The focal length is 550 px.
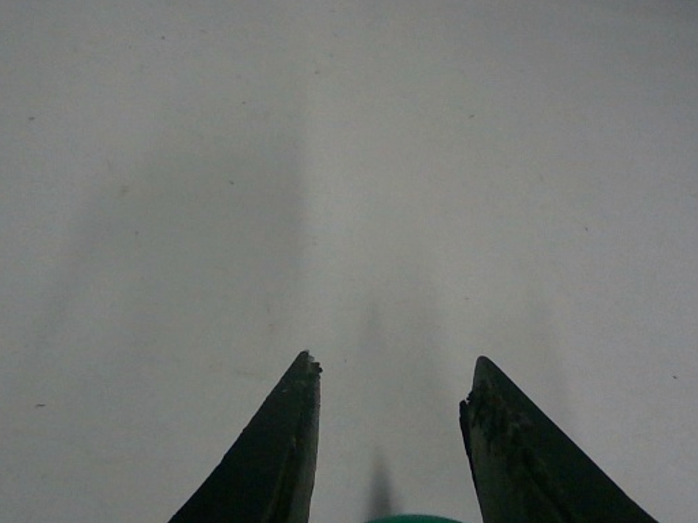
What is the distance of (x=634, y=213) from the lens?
8.39 inches

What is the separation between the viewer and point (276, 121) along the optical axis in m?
0.205

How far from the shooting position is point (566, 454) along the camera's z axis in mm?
76

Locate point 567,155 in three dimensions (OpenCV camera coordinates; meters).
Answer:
(0.089, -0.043, 0.223)

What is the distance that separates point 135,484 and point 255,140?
0.391 ft

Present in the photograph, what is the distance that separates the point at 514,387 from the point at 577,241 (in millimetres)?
126

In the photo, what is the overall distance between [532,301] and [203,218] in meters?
0.112

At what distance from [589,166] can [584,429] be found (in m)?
0.110

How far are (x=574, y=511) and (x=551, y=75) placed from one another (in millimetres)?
225

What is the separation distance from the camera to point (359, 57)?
232 mm

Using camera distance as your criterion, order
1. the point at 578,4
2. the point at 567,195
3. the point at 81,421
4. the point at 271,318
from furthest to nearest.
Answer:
the point at 578,4
the point at 567,195
the point at 271,318
the point at 81,421

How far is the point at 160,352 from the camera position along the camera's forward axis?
153mm

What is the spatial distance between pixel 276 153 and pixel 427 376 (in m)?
0.095

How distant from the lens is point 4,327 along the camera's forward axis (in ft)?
0.491

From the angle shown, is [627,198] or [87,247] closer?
[87,247]

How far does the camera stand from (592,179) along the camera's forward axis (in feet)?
0.718

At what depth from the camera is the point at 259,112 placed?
0.206m

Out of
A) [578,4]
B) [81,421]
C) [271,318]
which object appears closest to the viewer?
[81,421]

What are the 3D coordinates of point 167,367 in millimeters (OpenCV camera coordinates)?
(-51, 29, 152)

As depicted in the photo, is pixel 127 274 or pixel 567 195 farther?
pixel 567 195

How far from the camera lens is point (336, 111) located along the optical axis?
214mm

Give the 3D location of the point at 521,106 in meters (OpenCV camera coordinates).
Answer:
(0.074, -0.067, 0.234)

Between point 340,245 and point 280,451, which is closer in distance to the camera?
point 280,451
